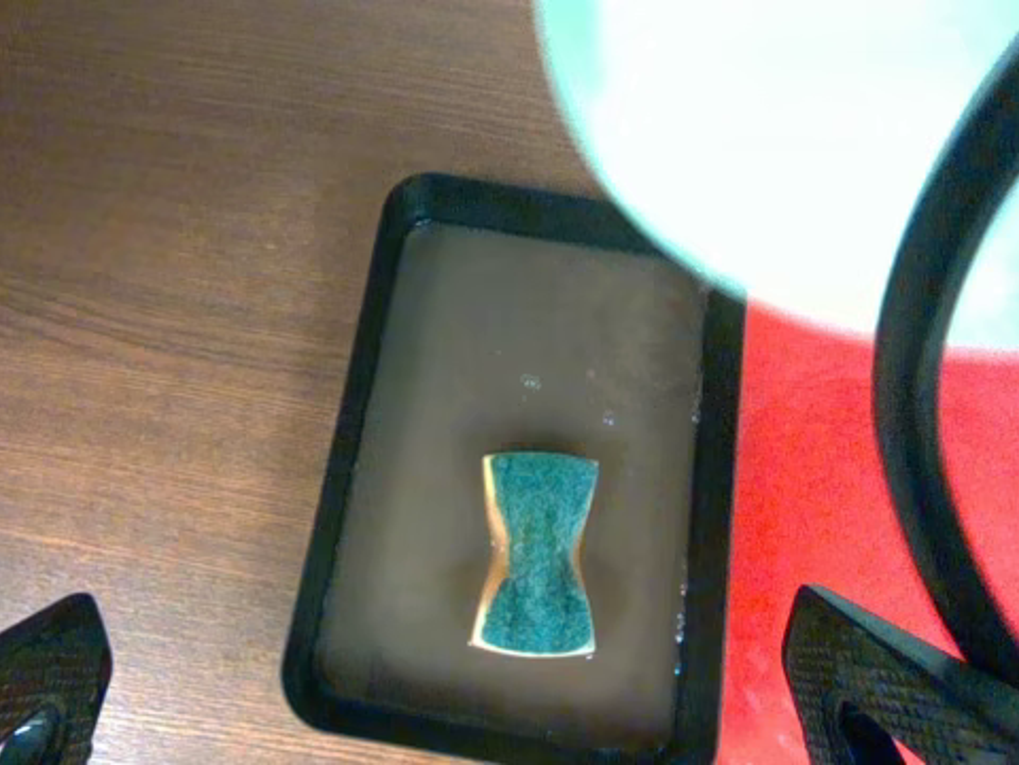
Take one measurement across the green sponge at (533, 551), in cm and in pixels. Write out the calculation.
True size ~ 9.2 cm
Edge pixels: (532, 657), (535, 451)
Apparent size = sqrt((535 - 532)**2 + (657 - 451)**2) = 206 px
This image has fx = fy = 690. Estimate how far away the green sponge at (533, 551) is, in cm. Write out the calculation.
Distance = focal length * true size / apparent size = 690 * 9.2 / 206 = 30.8 cm
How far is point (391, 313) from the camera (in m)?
0.381
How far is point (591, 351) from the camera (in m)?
0.376
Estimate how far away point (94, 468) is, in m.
0.360
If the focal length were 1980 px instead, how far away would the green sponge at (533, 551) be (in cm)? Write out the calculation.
Distance = focal length * true size / apparent size = 1980 * 9.2 / 206 = 88.4 cm
